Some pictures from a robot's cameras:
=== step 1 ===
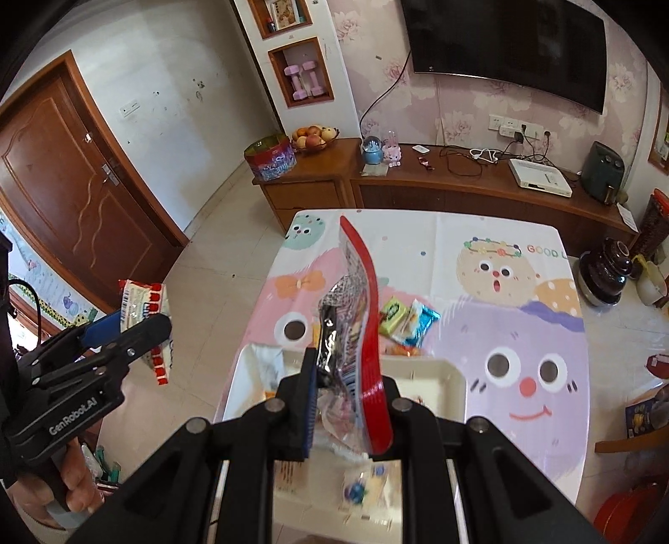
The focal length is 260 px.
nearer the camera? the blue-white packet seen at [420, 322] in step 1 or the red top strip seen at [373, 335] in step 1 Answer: The red top strip
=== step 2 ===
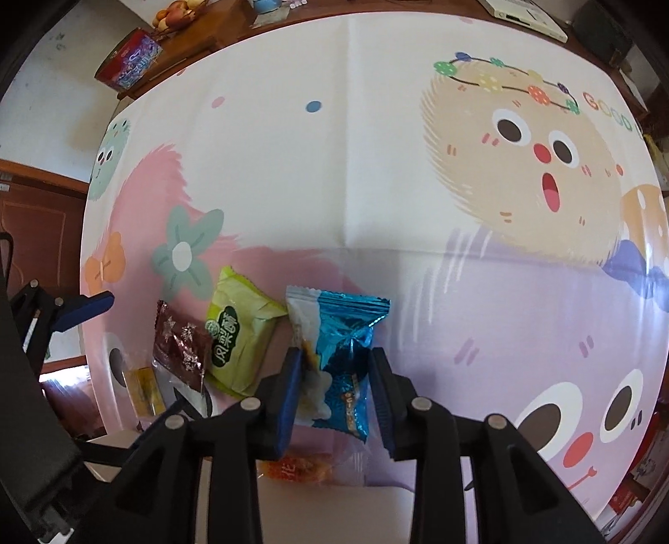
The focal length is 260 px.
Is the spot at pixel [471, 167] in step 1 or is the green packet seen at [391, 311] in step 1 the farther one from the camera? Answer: The spot at pixel [471, 167] in step 1
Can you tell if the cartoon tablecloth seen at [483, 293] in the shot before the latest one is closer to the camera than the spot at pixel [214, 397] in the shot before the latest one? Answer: Yes
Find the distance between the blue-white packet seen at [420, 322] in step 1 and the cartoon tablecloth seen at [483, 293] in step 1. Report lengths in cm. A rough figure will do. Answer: 14 cm
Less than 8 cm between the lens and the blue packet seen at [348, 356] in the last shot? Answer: No
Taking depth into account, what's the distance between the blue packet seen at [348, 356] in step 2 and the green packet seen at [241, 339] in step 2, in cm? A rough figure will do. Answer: 6 cm
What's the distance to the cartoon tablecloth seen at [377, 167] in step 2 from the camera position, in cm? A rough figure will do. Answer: 13 cm
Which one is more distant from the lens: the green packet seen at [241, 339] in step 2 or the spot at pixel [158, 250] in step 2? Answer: The spot at pixel [158, 250] in step 2
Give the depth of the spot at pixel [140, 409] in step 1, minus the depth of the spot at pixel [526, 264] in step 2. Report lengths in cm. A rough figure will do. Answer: 98 cm
